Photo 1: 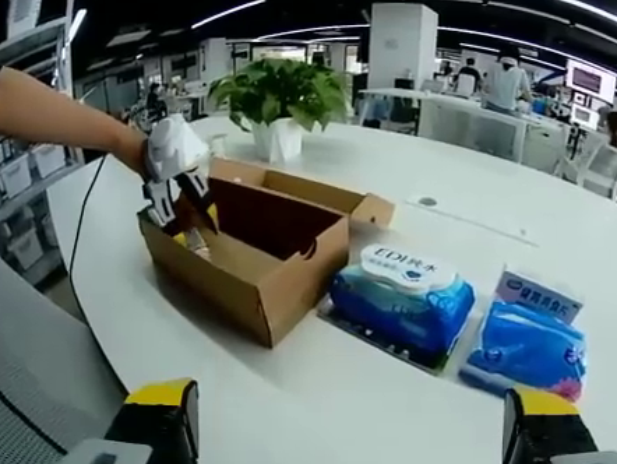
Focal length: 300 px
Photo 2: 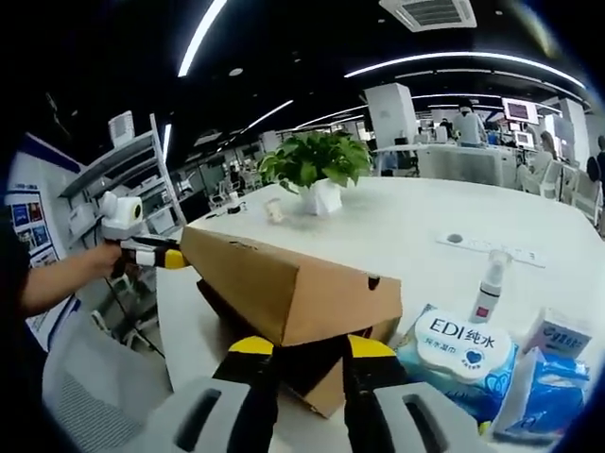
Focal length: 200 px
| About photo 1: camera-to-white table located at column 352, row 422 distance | 0.22m |
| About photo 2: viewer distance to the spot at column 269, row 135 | 5.65m |
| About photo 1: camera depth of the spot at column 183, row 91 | 5.42m |
